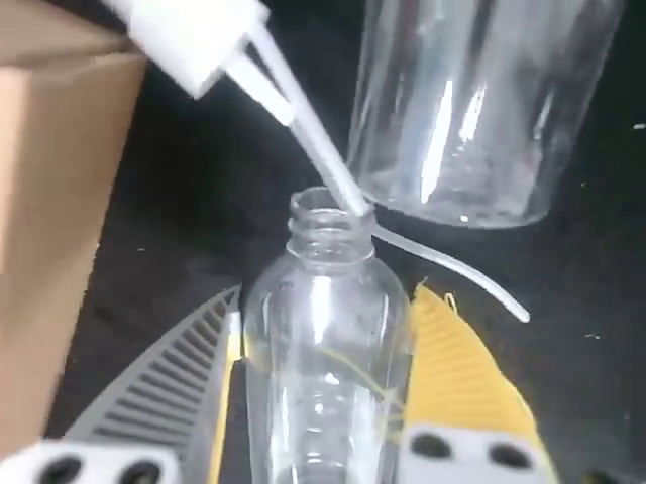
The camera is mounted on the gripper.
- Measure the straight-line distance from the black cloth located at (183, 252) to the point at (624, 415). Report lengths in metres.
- about 0.181 metres
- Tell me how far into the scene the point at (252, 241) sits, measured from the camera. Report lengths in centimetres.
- about 15.6 centimetres
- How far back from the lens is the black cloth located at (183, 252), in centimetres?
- about 16.2 centimetres
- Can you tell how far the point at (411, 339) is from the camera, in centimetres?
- about 12.1 centimetres
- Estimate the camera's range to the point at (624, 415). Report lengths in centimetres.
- about 18.0 centimetres
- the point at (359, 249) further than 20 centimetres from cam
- no
